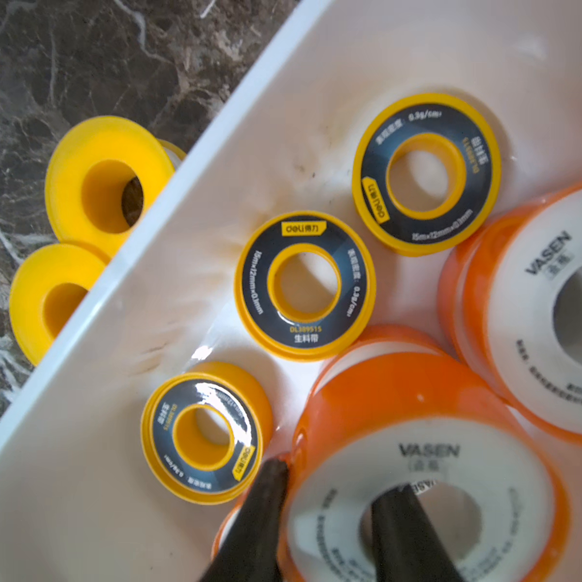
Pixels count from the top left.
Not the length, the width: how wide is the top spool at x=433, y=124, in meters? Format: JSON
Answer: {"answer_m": 0.053}
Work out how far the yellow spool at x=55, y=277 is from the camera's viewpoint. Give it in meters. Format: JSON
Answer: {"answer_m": 0.136}
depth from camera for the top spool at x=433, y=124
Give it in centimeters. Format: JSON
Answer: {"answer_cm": 11.9}
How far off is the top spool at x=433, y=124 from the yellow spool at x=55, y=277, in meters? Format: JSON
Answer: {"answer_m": 0.162}
